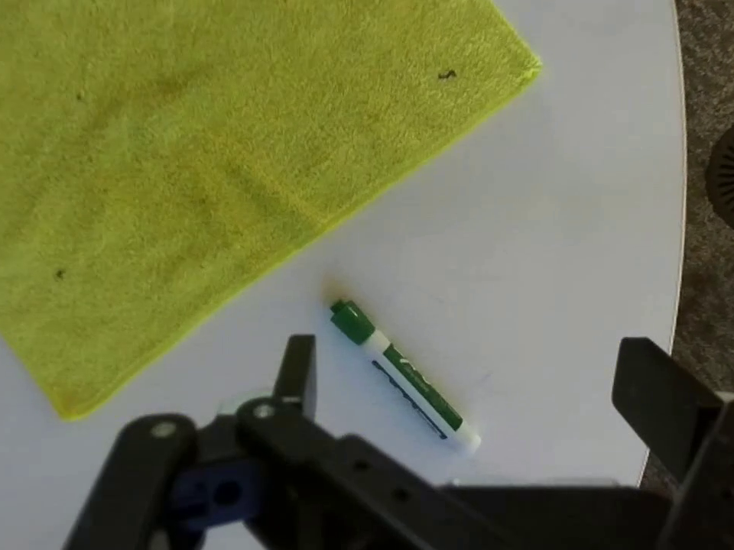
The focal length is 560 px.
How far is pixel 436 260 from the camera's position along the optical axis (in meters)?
0.342

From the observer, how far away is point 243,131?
0.336 m

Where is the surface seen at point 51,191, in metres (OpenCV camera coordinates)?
(-0.197, -0.052, 0.349)

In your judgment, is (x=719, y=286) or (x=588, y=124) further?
(x=719, y=286)

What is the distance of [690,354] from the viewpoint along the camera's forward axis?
1103 millimetres

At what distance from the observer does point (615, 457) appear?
0.350 m

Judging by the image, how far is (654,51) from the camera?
1.067 ft

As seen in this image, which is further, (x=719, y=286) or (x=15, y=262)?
(x=719, y=286)

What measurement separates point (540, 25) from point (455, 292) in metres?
0.163

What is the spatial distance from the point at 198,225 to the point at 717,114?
1.068 meters

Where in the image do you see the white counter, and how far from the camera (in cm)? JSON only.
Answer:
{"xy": [559, 222], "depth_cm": 33.7}

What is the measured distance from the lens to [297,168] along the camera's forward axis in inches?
13.28

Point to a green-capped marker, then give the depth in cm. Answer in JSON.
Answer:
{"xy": [411, 383], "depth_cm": 33.5}

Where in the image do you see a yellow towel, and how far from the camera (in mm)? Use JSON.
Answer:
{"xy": [175, 169], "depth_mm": 342}

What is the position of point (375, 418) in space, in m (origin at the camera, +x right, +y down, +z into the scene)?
(0.006, 0.091, 0.354)

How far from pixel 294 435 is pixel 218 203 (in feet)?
0.851

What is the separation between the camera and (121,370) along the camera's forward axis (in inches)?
14.16

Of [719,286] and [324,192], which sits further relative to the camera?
[719,286]

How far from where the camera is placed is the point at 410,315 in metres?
0.346

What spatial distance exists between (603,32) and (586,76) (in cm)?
2.6
